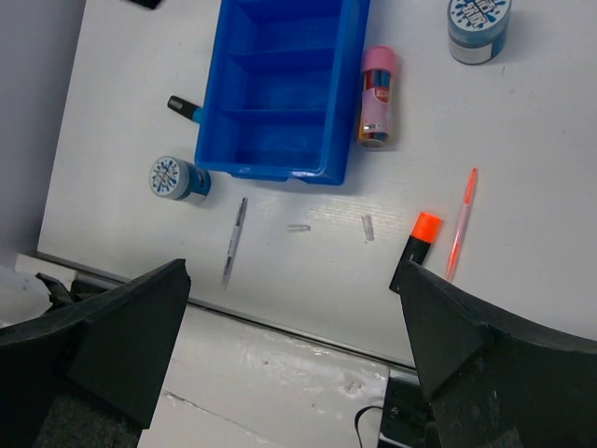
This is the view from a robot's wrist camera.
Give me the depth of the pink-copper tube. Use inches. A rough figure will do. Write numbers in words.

Eighteen inches

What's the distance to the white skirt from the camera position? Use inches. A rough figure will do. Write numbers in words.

Not in the image

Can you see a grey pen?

Yes

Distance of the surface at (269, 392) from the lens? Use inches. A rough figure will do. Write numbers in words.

Twenty inches

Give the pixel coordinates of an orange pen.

(461, 224)

